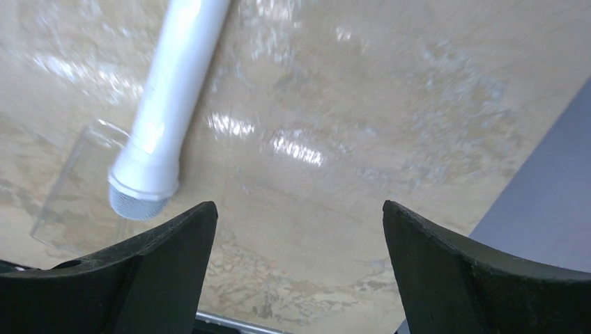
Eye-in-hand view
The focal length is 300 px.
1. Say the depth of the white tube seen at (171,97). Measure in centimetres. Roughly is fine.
That's 20cm.
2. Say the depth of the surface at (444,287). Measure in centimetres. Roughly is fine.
That's 9cm.
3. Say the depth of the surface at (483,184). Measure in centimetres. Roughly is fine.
That's 26cm.
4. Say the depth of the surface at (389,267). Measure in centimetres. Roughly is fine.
That's 30cm.
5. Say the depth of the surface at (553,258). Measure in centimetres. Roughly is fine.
That's 27cm.
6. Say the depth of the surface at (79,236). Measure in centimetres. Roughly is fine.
That's 30cm.
